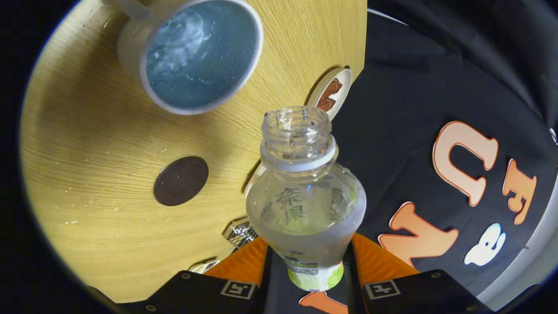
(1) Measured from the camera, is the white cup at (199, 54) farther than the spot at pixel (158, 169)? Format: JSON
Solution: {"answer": false}
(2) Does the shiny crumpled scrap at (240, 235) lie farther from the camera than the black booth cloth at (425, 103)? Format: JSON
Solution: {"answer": false}
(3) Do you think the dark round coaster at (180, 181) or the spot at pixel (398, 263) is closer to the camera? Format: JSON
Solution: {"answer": "spot at pixel (398, 263)"}
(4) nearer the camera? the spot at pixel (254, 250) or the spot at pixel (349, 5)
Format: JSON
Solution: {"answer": "spot at pixel (254, 250)"}
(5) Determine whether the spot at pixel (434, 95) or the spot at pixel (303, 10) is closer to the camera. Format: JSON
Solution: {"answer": "spot at pixel (303, 10)"}
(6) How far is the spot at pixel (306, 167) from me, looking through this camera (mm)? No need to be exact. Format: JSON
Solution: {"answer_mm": 78}
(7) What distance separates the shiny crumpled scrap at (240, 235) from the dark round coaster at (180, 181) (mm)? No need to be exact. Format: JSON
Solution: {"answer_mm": 310}
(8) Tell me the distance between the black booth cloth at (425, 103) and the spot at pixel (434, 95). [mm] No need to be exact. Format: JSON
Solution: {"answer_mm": 71}
